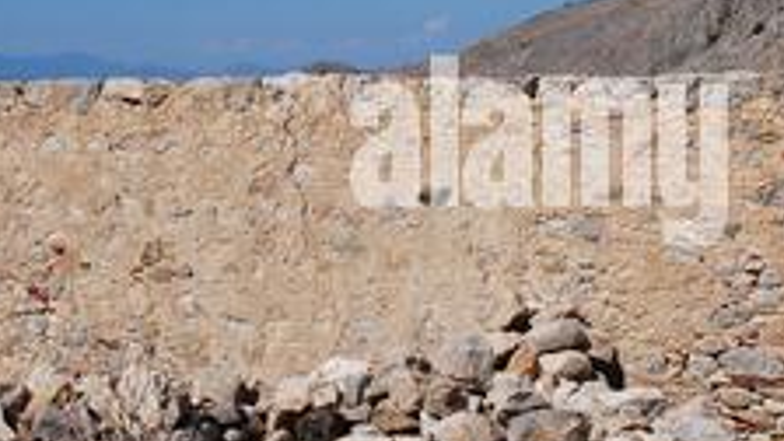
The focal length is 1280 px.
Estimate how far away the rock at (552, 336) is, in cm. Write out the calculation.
Edges: (523, 339), (588, 331)
Actual size ~ 38.8 cm
Size in the image = sqrt((588 - 523)**2 + (339 - 331)**2) = 65 px
Distance = focal length * actual size / size in the image = 1280 * 38.8 / 65 = 764.1 cm
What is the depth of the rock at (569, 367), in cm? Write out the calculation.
Edges: (539, 365), (593, 365)
Actual size ~ 31.3 cm
Size in the image = 593 - 539 = 54 px
Distance = focal length * actual size / size in the image = 1280 * 31.3 / 54 = 741.9 cm
